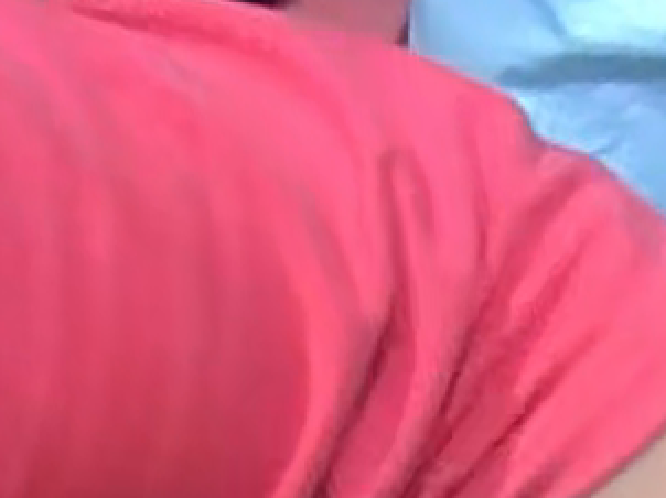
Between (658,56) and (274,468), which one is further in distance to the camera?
(658,56)

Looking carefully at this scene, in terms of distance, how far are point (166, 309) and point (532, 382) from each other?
0.210 feet

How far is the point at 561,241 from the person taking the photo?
0.272 m

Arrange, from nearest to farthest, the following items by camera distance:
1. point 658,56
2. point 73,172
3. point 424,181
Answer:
point 73,172
point 424,181
point 658,56

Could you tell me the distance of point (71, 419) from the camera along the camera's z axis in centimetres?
24.1

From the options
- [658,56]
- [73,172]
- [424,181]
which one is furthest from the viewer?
[658,56]

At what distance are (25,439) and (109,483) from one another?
0.015 m

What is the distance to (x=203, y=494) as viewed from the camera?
0.252 meters

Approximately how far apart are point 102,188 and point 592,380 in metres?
0.088

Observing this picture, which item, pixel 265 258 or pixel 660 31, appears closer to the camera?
pixel 265 258

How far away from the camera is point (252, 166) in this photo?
253 mm

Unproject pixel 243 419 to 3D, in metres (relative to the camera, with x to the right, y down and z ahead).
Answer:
(-0.014, 0.026, 0.251)

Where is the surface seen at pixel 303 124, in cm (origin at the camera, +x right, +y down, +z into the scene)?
(-0.5, -2.0, 26.5)

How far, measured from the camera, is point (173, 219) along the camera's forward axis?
0.244 metres

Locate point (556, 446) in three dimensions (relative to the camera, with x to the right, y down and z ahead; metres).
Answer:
(0.037, 0.033, 0.270)

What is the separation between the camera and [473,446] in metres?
0.269

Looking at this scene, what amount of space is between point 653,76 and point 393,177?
1.909 feet

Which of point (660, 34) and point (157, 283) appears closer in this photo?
point (157, 283)

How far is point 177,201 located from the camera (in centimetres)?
24.4

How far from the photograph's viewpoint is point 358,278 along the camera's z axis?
254 millimetres

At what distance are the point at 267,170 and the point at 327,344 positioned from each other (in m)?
0.028

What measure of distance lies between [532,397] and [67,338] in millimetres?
79

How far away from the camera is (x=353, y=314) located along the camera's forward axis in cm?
25.3
